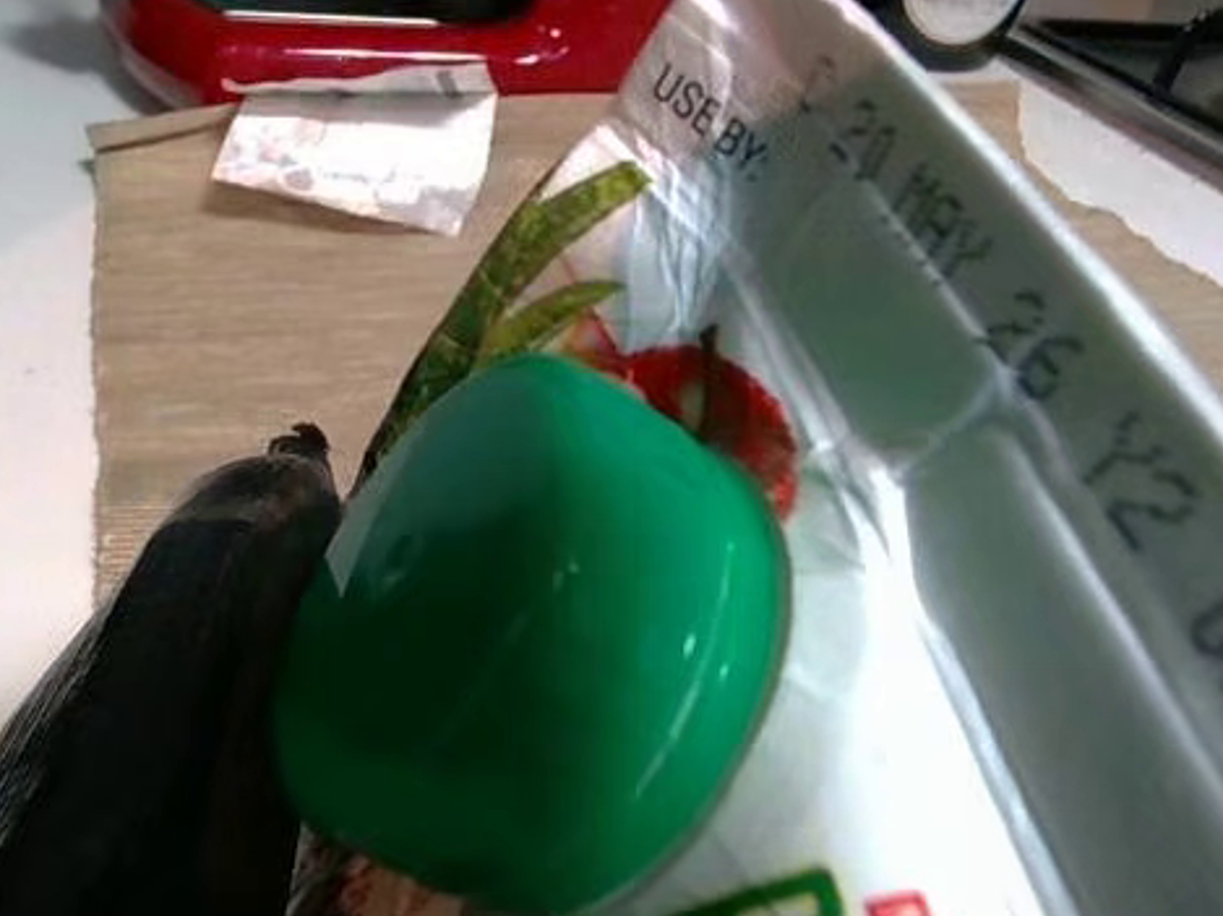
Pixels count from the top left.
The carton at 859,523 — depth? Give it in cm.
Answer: approx. 6.6 cm
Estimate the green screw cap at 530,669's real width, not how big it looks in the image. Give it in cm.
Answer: approx. 2.9 cm
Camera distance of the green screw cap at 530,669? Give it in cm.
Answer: approx. 5.9 cm
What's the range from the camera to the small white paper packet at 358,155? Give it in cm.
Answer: approx. 29.7 cm
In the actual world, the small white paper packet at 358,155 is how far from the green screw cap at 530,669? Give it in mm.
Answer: approx. 253 mm
